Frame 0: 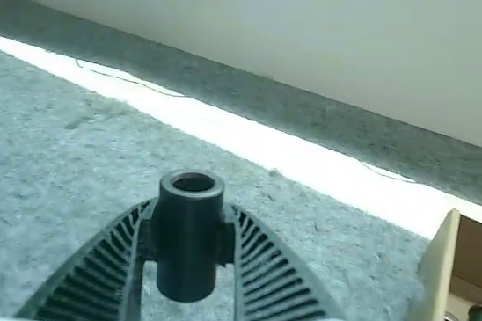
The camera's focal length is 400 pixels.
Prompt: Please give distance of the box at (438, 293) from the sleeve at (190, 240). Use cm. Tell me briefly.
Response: I get 15.5 cm.

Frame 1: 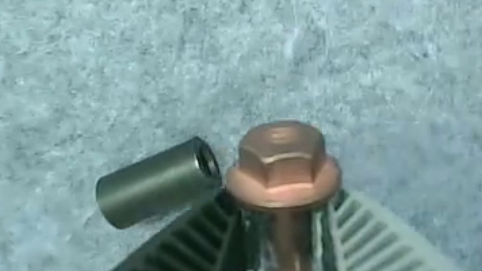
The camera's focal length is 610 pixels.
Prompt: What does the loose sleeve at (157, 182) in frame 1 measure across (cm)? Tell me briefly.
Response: Probably around 1.8 cm.

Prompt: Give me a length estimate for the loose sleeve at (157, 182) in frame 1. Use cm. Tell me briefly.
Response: My estimate is 3.7 cm.

